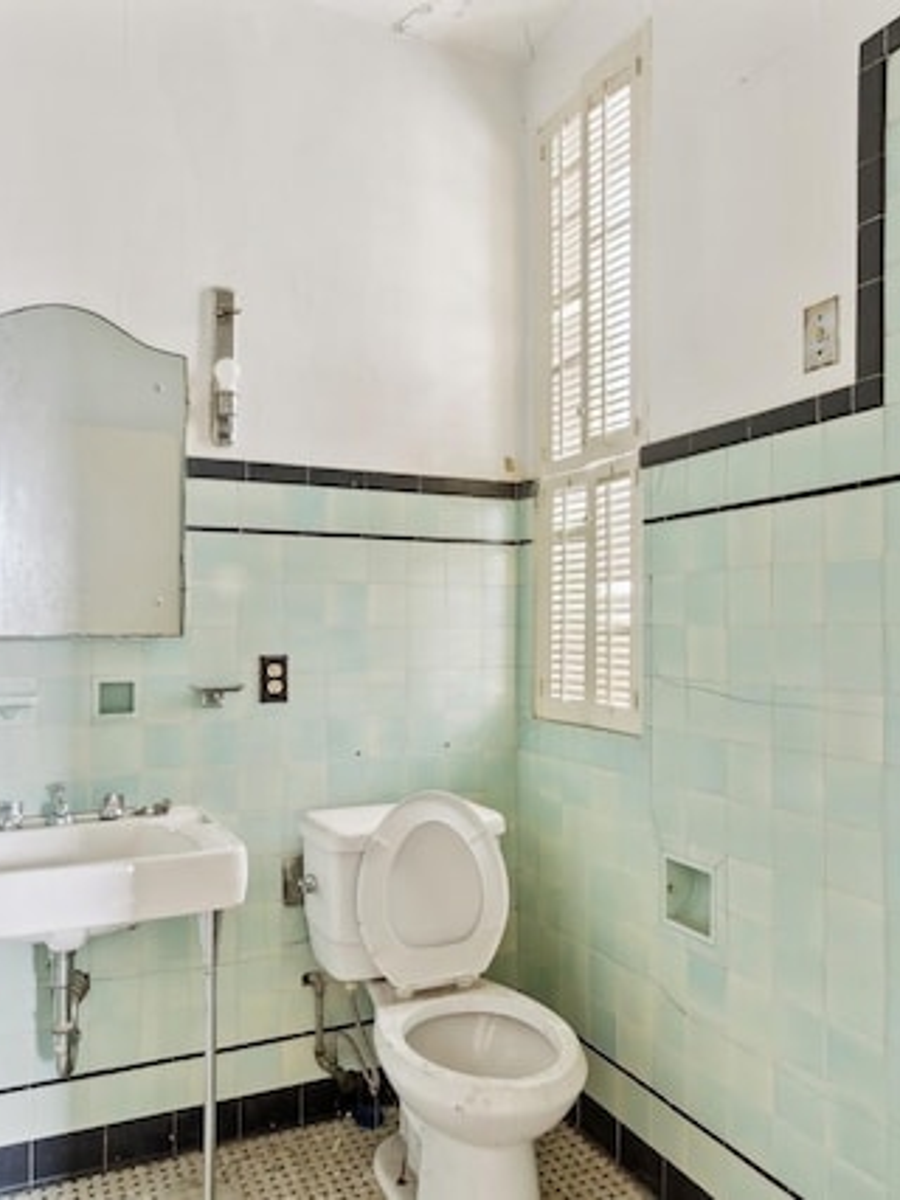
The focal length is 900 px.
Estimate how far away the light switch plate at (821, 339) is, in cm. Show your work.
Edges: (821, 299), (820, 369)
Real size ≈ 12.5 cm
Size in pixels = √((821 − 820)² + (369 − 299)²) = 70 px
Depth = focal length × real size / size in pixels = 900 × 12.5 / 70 = 160.7 cm
